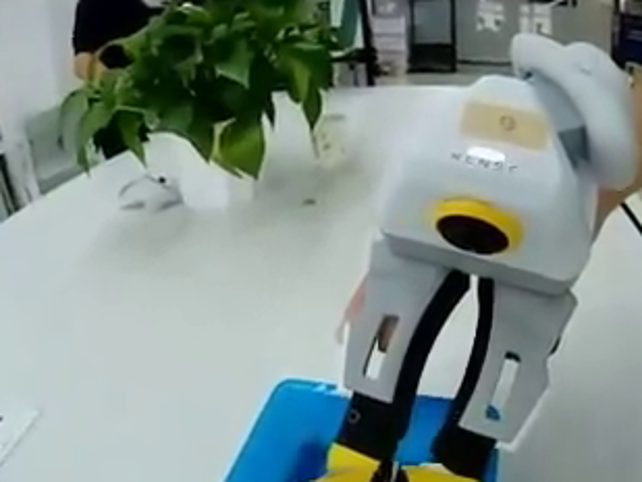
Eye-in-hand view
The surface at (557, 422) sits 9.2 inches from the camera.
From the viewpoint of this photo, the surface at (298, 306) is 15.5 inches away.
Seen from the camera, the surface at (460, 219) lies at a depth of 4.7 inches.
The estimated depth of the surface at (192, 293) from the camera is 17.0 inches.
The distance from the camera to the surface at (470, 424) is 5.6 inches.
